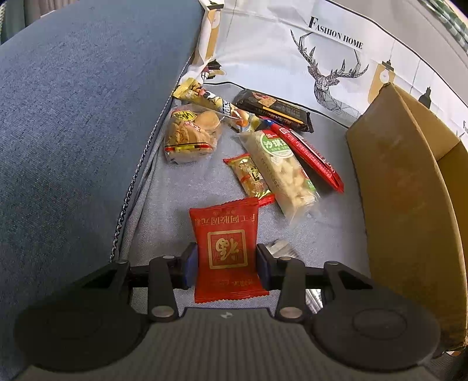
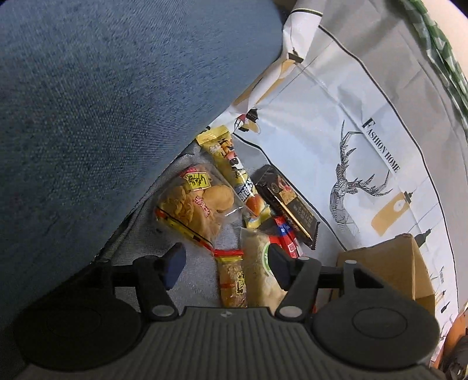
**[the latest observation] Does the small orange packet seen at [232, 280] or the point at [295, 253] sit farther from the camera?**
the point at [295, 253]

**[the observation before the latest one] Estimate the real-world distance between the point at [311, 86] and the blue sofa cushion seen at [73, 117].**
about 43.3 cm

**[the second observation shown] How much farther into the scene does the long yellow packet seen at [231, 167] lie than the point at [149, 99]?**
about 14.9 cm

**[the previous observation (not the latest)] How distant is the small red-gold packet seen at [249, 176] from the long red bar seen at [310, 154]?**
about 8.1 cm

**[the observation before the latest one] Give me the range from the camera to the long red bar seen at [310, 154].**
about 24.3 cm

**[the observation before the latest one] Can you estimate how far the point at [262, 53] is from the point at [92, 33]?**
about 36.3 cm

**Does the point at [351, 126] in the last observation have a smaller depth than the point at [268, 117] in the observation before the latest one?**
no

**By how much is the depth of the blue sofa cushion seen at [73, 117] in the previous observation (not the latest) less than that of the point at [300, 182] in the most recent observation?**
24.5 cm

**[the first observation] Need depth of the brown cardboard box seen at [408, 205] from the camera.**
about 18.0 cm

